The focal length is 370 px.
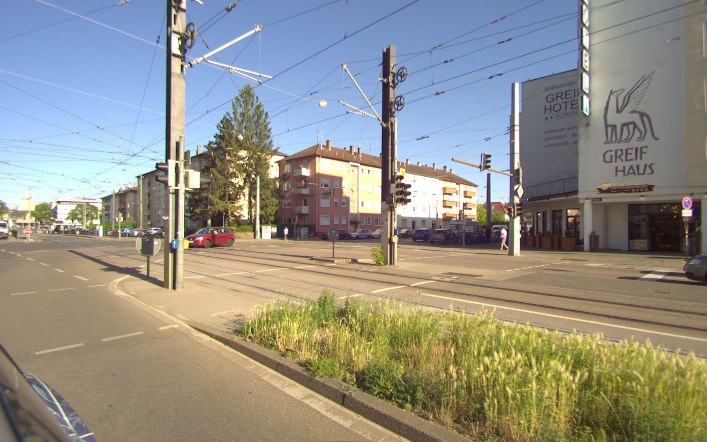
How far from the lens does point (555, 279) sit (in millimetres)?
10556

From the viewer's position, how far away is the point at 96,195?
43.9 meters

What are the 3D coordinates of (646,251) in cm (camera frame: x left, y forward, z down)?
(-1884, 2322, 193)

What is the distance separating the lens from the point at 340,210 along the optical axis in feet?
190

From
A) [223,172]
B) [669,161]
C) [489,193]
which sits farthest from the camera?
[223,172]

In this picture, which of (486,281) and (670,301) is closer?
(670,301)

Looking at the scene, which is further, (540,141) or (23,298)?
(540,141)

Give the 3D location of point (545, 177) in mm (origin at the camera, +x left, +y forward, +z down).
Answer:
(-19069, 35395, -3926)

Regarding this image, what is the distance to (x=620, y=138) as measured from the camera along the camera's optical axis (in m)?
21.8

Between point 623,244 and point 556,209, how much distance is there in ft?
24.3

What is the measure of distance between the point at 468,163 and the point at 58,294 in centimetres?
1672

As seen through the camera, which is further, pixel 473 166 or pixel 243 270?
pixel 473 166

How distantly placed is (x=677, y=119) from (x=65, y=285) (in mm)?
28114

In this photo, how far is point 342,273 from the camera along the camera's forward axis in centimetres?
1206

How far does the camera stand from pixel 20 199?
42.1 meters

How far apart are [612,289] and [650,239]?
61.8 ft

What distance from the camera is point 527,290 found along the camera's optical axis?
8816 mm

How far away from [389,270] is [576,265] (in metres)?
9.61

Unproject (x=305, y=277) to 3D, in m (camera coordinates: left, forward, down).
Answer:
(1.26, 10.78, 1.66)

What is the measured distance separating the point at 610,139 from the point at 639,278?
44.7ft

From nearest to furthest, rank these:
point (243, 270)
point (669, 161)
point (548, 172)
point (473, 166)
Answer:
point (243, 270)
point (473, 166)
point (669, 161)
point (548, 172)

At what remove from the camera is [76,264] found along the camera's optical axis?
15.1 m

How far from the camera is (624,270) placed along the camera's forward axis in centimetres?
1433
